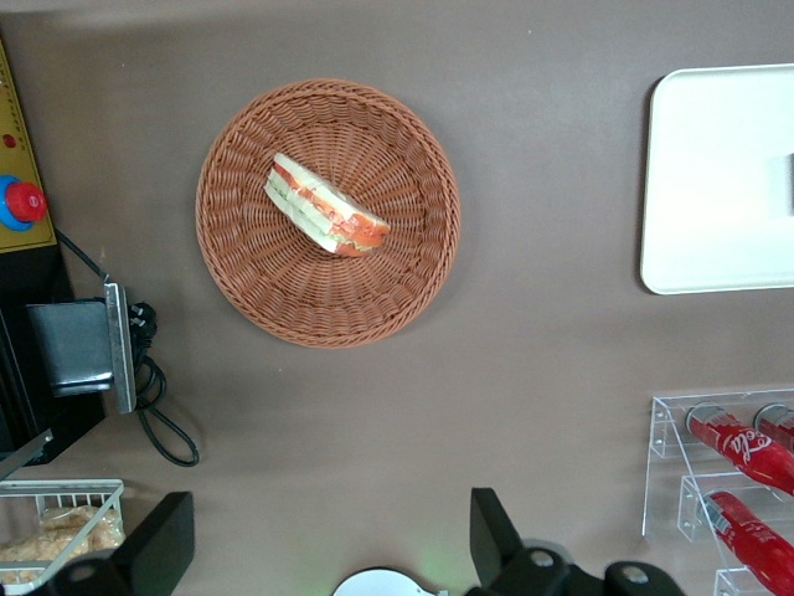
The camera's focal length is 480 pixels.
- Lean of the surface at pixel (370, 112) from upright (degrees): 40°
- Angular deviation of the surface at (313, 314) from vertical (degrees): 42°
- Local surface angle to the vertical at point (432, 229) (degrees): 39°
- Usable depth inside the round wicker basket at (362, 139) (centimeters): 5 centimeters
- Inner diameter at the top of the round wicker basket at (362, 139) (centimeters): 27 centimeters
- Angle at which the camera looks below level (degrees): 80°
